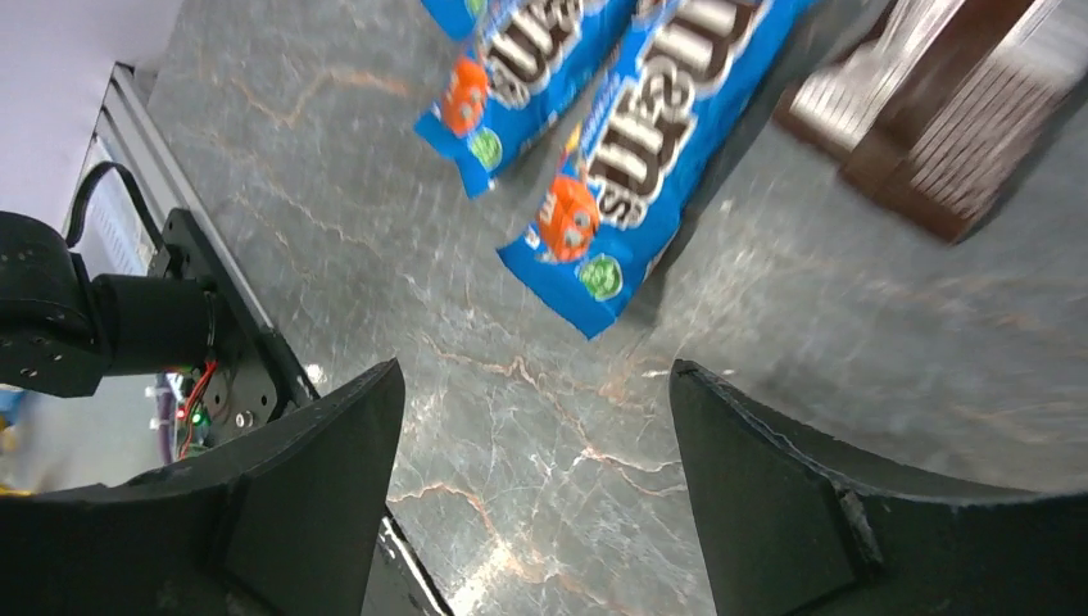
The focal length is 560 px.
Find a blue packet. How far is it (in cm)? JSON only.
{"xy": [701, 45], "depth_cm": 16.7}
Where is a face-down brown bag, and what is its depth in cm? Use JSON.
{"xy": [926, 108], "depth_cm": 14.1}
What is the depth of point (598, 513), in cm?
21.1
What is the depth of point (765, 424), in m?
0.098
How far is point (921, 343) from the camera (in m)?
0.155
